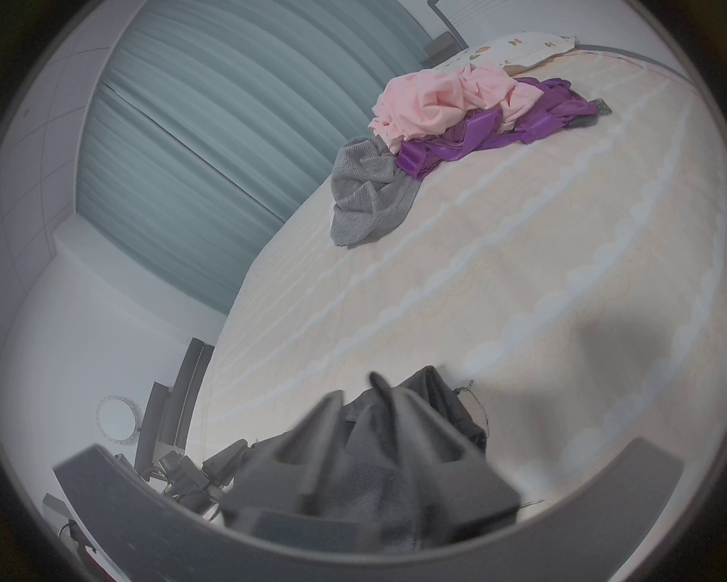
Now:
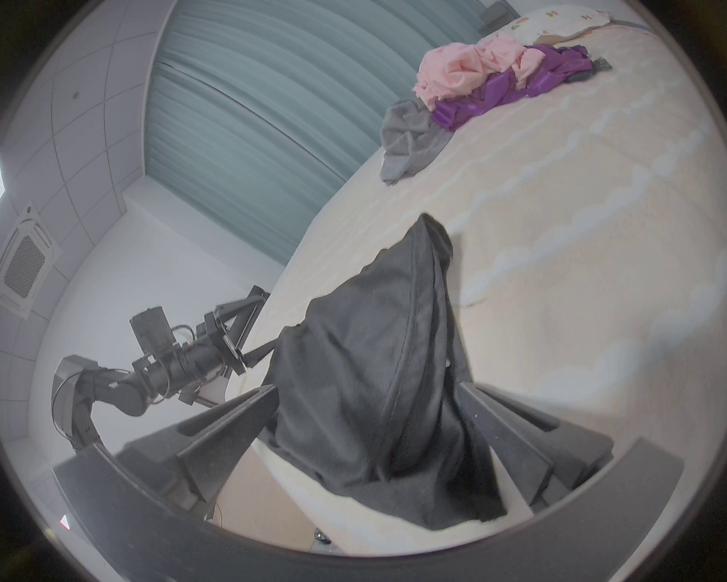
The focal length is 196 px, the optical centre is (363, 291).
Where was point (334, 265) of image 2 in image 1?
[286, 362]
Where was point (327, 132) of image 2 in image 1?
[264, 169]
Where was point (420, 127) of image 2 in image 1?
[384, 176]
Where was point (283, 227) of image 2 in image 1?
[219, 273]
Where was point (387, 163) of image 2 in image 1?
[340, 219]
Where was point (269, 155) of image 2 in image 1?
[202, 195]
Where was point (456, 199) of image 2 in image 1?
[471, 311]
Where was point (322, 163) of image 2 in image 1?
[259, 203]
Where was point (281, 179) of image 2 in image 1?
[216, 221]
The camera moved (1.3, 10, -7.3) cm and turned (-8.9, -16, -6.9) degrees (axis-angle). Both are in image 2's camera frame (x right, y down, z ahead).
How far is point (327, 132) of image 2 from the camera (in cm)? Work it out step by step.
Same point in image 1: (264, 169)
Lens distortion: too large to triangulate
Depth ~ 123.2 cm
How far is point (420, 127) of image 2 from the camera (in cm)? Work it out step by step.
Same point in image 1: (384, 176)
Lens distortion: too large to triangulate
Depth ~ 27.6 cm
